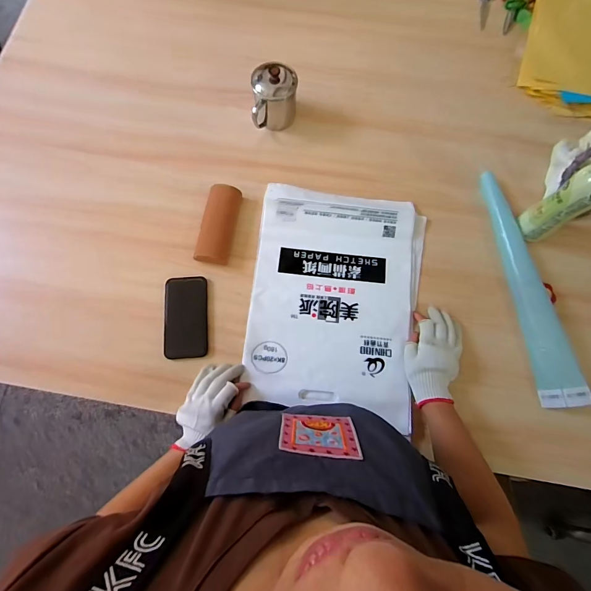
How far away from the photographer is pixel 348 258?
26.50 inches

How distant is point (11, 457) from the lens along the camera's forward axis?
4.251ft

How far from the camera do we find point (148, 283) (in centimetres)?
66.9

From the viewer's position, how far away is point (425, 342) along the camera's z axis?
597 mm

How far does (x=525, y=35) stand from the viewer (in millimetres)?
805

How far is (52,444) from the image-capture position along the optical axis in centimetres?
130.6

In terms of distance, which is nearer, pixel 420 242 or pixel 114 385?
pixel 114 385

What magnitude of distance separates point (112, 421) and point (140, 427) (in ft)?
0.354

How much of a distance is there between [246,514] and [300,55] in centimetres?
88.8

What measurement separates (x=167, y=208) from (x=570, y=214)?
737 mm

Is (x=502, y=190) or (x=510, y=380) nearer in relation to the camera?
(x=510, y=380)

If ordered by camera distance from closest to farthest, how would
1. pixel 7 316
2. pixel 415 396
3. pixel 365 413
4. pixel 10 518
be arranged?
pixel 365 413 → pixel 415 396 → pixel 7 316 → pixel 10 518

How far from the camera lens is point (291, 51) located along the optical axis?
0.792 meters

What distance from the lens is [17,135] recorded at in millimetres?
731

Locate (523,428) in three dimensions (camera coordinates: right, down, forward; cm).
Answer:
(40.5, 23.6, 61.6)

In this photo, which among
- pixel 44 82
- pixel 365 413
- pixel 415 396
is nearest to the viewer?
pixel 365 413

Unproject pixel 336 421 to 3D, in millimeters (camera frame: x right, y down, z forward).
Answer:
(47, 143, 394)

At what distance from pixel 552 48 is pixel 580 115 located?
0.594 ft

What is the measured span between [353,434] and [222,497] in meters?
0.152

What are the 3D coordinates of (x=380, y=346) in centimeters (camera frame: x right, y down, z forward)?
(15.4, 9.2, 62.9)

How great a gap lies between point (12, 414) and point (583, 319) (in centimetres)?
226.7

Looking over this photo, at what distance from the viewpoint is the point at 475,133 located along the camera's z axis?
30.47 inches

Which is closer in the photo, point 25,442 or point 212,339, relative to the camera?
point 212,339
